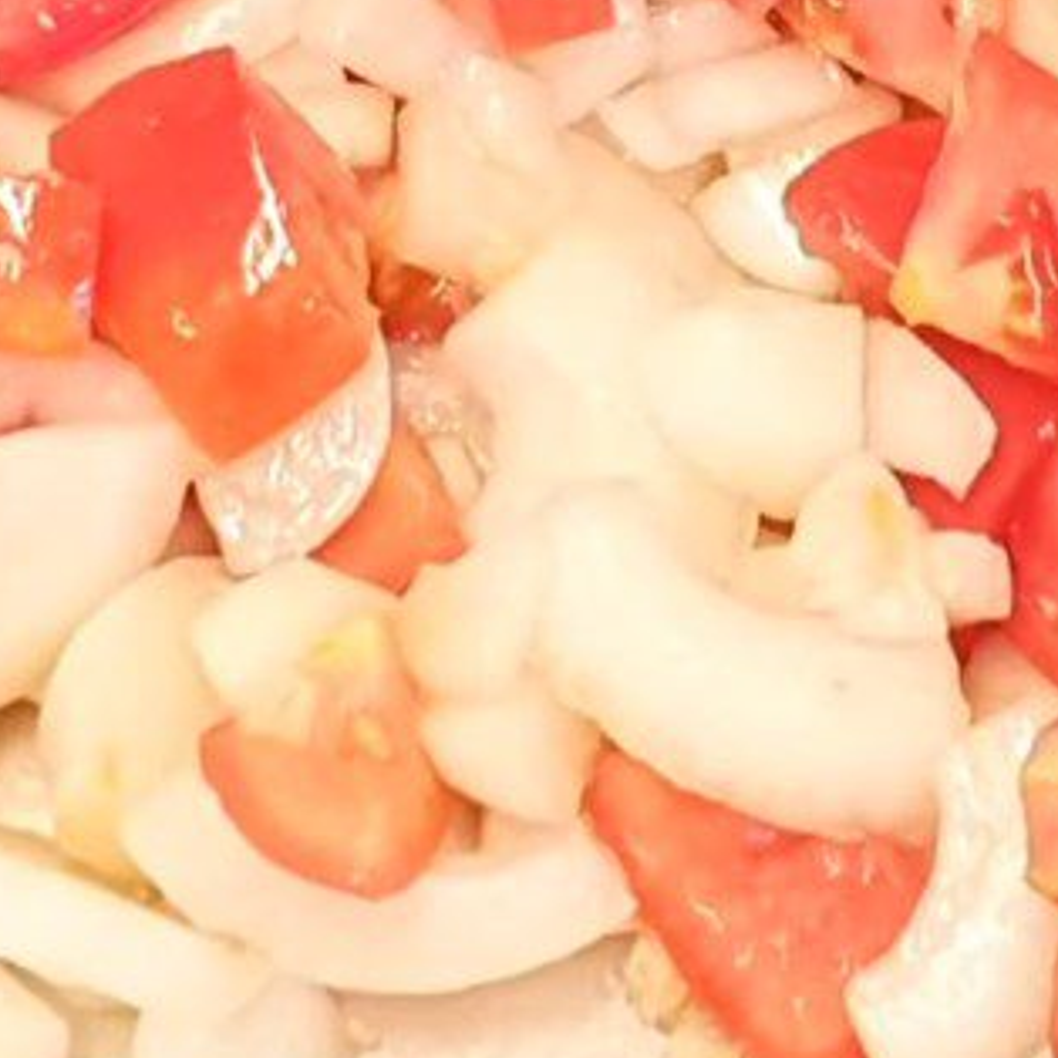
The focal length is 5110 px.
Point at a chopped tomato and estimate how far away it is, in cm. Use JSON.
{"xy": [224, 247], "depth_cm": 47.6}
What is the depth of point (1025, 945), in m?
0.46
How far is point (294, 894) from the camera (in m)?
0.46
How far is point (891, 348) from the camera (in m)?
0.48
